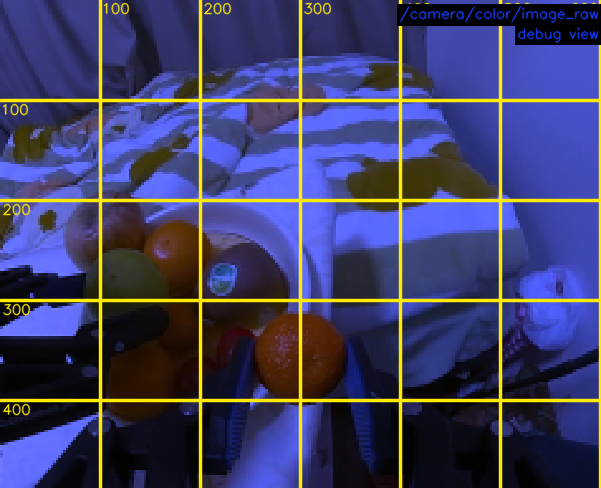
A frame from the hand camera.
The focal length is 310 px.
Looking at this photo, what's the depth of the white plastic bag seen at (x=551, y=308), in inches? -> Around 16.7 inches.
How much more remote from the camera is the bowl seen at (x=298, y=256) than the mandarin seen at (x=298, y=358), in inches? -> Around 4.2 inches.
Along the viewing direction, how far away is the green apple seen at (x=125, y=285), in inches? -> Around 5.8 inches.
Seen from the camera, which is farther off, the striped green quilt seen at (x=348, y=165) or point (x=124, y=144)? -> Point (x=124, y=144).
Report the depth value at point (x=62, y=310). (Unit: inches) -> Around 10.4 inches.
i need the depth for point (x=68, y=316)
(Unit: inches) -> Around 10.1 inches.
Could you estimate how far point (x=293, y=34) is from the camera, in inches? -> Around 42.3 inches.
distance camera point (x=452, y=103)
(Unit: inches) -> Around 34.6 inches.
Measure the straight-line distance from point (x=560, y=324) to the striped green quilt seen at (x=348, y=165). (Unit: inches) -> Around 19.3 inches.
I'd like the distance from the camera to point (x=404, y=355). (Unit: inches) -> Around 18.7 inches.
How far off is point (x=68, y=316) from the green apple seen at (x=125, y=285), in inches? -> Around 7.6 inches.
